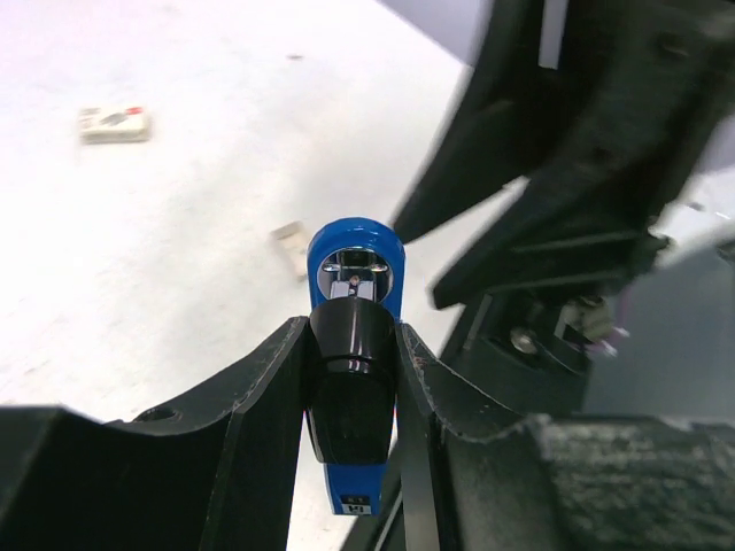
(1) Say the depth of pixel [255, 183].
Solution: approximately 17.7 in
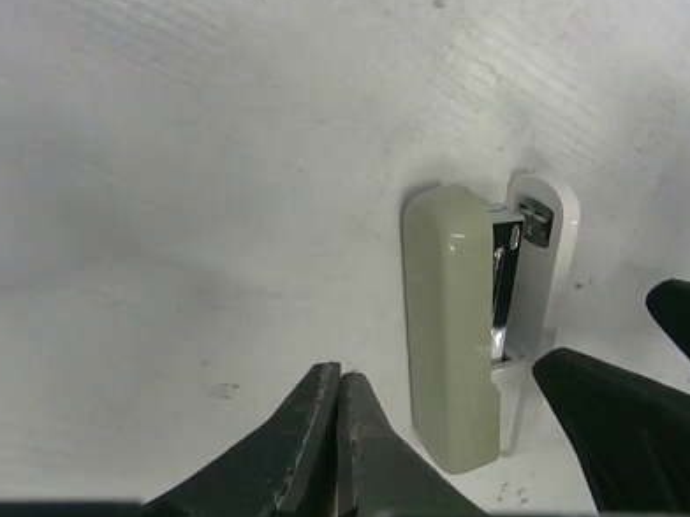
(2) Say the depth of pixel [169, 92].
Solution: approximately 6.9 in
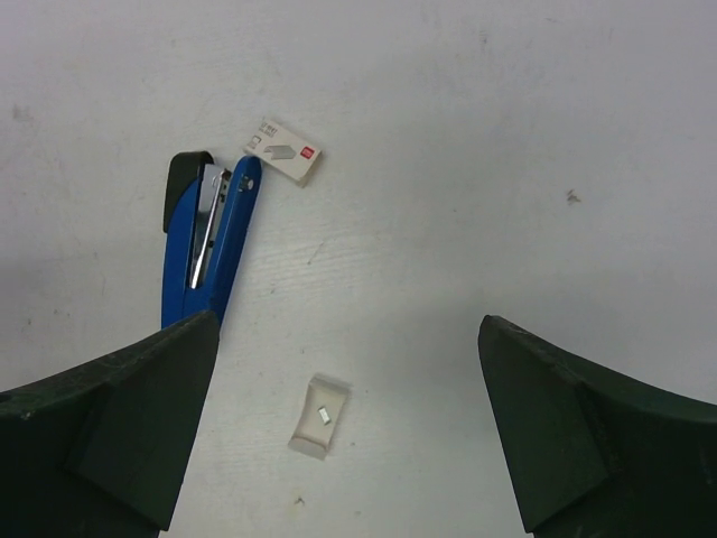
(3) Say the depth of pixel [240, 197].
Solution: approximately 12.6 in
